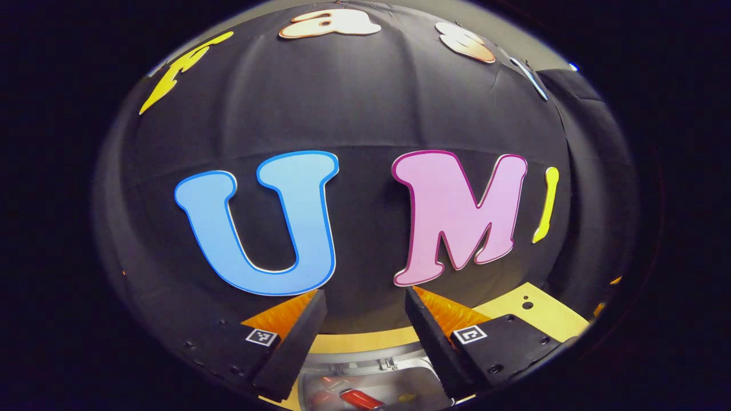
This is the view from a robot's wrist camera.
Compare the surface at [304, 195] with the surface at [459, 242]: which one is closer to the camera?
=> The surface at [304, 195]
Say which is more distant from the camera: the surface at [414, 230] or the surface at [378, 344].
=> The surface at [378, 344]
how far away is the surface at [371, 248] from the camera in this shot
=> 33.4 cm
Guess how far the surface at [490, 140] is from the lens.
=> 30.5 cm
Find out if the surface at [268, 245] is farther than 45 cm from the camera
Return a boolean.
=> False
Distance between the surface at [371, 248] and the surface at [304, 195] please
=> 16.3 cm
